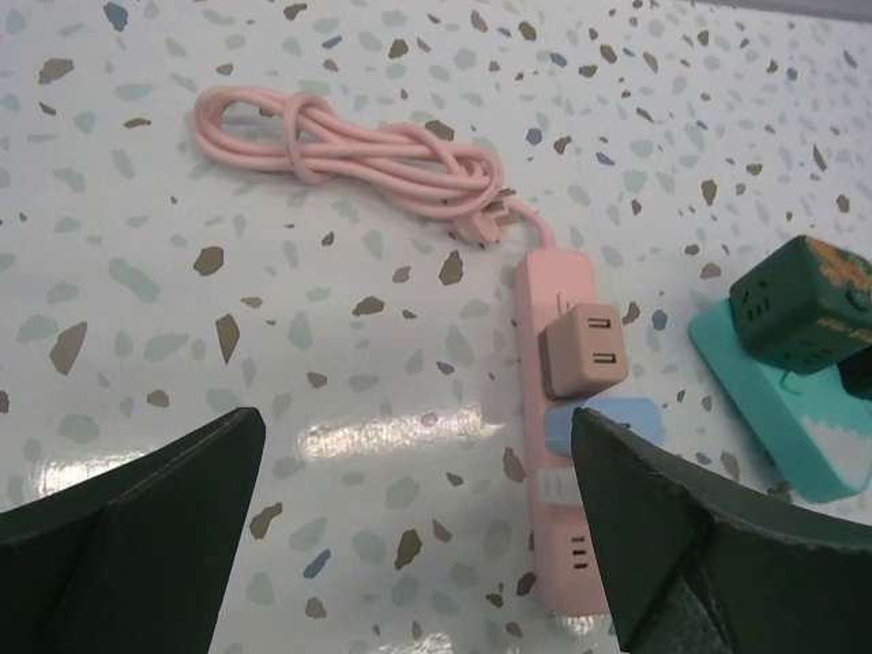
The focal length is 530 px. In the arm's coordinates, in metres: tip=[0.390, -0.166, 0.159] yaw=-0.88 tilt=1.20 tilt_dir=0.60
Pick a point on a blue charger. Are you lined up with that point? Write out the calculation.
Blue charger: at (636, 414)
Where the gripper would land if lowered straight down: (360, 469)
Offset right in the picture ≈ 0.122 m
Offset up in the picture ≈ 0.021 m
Picture right, in the arm's axes = (cos(yaw), sin(yaw)) = (cos(-0.88), sin(-0.88)) = (0.637, -0.771)
Picture up, in the arm's axes = (-sin(yaw), cos(yaw)) = (0.771, 0.637)
Move = offset right × picture right + offset up × picture up = 0.122 × (0.637, -0.771) + 0.021 × (0.771, 0.637) = (0.094, -0.081) m
Goal = tip + move = (0.390, -0.166) + (0.094, -0.081) = (0.484, -0.247) m
Distance to move = √(0.094² + (-0.081)²) = 0.124 m
Lined up (within 0.02 m)? 0.124 ≥ 0.02, so no
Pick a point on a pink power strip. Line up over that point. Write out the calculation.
Pink power strip: at (552, 278)
Where the gripper would land if lowered straight down: (360, 469)
Offset right in the picture ≈ 0.105 m
Offset up in the picture ≈ 0.110 m
Picture right, in the arm's axes = (cos(yaw), sin(yaw)) = (cos(-0.88), sin(-0.88)) = (0.637, -0.771)
Picture up, in the arm's axes = (-sin(yaw), cos(yaw)) = (0.771, 0.637)
Move = offset right × picture right + offset up × picture up = 0.105 × (0.637, -0.771) + 0.110 × (0.771, 0.637) = (0.152, -0.011) m
Goal = tip + move = (0.390, -0.166) + (0.152, -0.011) = (0.542, -0.177) m
Distance to move = √(0.152² + (-0.011)²) = 0.152 m
Lined up before the move (within 0.02 m)? 0.152 ≥ 0.02, so no
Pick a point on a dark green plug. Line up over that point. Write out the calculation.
Dark green plug: at (800, 305)
Where the gripper would land if lowered straight down: (360, 469)
Offset right in the picture ≈ 0.226 m
Offset up in the picture ≈ 0.083 m
Picture right, in the arm's axes = (cos(yaw), sin(yaw)) = (cos(-0.88), sin(-0.88)) = (0.637, -0.771)
Picture up, in the arm's axes = (-sin(yaw), cos(yaw)) = (0.771, 0.637)
Move = offset right × picture right + offset up × picture up = 0.226 × (0.637, -0.771) + 0.083 × (0.771, 0.637) = (0.208, -0.121) m
Goal = tip + move = (0.390, -0.166) + (0.208, -0.121) = (0.598, -0.287) m
Distance to move = √(0.208² + (-0.121)²) = 0.241 m
Lined up before the move (within 0.02 m)? 0.241 ≥ 0.02, so no
